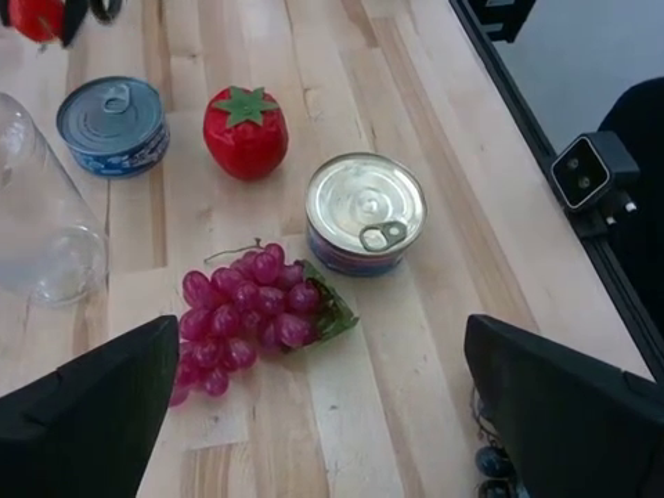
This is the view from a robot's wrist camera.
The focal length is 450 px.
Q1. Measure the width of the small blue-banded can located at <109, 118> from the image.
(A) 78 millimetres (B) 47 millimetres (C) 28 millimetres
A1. (A) 78 millimetres

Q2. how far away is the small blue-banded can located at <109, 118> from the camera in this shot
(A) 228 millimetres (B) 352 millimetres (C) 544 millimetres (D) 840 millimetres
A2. (B) 352 millimetres

